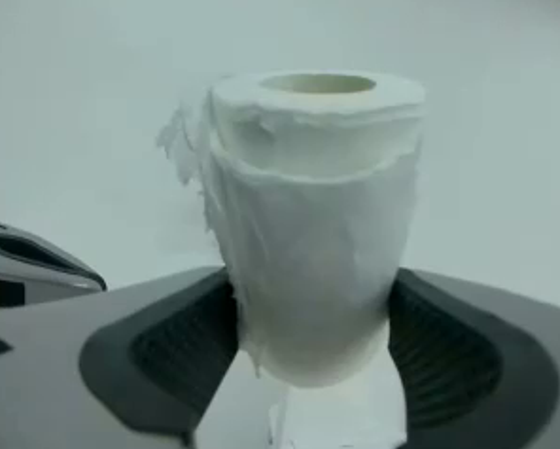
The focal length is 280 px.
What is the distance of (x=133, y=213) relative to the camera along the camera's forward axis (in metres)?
0.87

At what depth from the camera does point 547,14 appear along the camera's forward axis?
84.6 cm

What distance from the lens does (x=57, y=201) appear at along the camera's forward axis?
0.86 meters

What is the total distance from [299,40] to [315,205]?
0.96m

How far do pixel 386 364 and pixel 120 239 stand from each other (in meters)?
0.86

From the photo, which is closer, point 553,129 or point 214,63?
point 214,63

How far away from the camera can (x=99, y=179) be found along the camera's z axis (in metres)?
0.85

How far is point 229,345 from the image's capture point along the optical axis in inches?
4.52

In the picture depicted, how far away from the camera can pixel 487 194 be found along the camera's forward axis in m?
0.95

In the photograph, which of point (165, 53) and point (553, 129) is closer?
point (165, 53)

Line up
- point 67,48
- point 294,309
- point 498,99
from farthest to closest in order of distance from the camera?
1. point 498,99
2. point 67,48
3. point 294,309

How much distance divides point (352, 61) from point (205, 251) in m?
0.79

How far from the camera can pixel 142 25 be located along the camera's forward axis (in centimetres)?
77.7

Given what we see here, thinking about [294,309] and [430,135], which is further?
[430,135]

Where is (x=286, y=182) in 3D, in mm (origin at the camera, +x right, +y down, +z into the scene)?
(1, -9, 66)

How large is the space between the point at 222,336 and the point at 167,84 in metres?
0.92

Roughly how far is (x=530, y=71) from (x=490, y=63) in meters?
0.27

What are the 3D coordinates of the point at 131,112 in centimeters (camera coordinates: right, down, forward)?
(-48.9, -32.8, 82.6)

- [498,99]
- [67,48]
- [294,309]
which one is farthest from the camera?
[498,99]

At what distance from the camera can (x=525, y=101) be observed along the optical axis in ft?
2.98

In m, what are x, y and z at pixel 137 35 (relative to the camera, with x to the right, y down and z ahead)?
(-0.515, -0.602, 0.782)

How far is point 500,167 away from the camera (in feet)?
3.08

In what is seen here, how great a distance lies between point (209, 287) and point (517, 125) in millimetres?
1372
